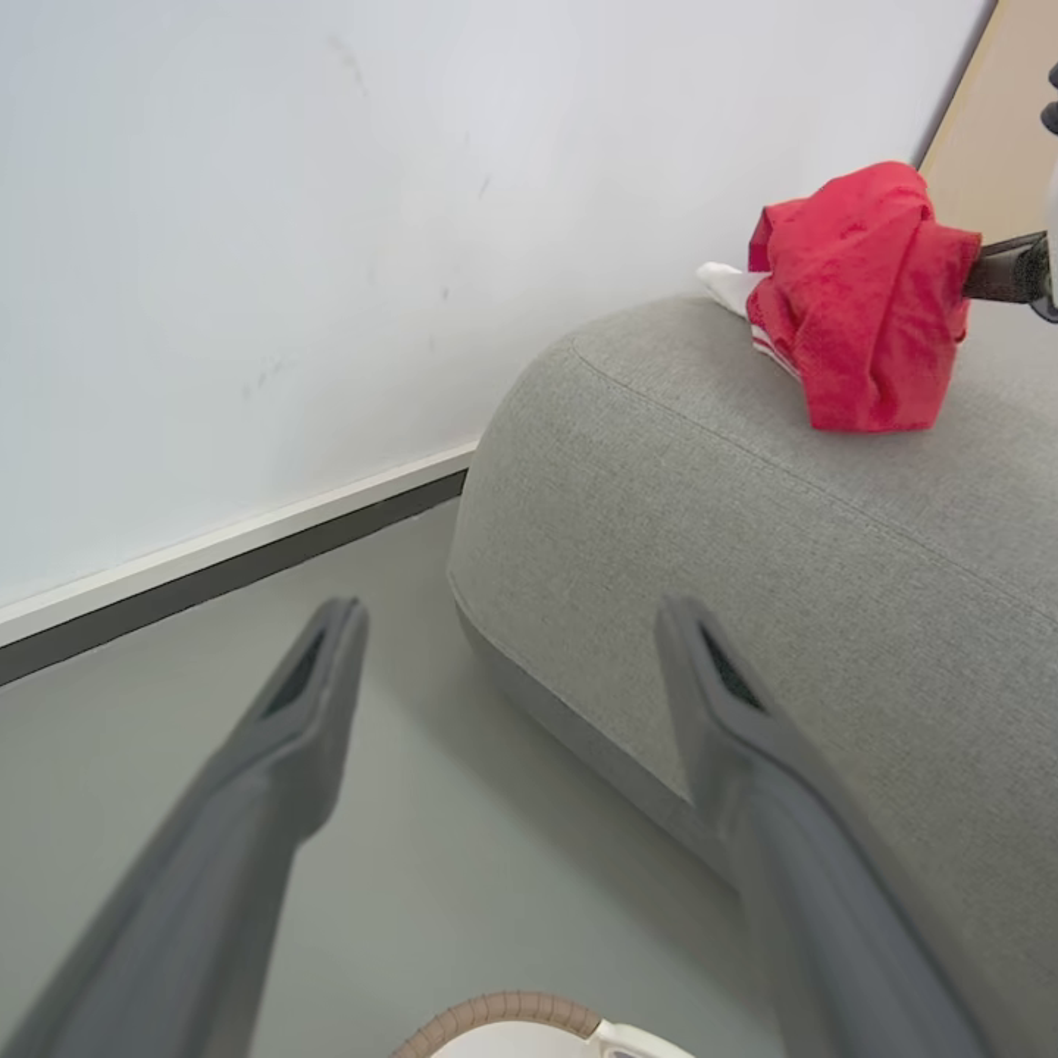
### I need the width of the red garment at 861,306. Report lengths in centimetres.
10.5

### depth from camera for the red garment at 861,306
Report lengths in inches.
14.2

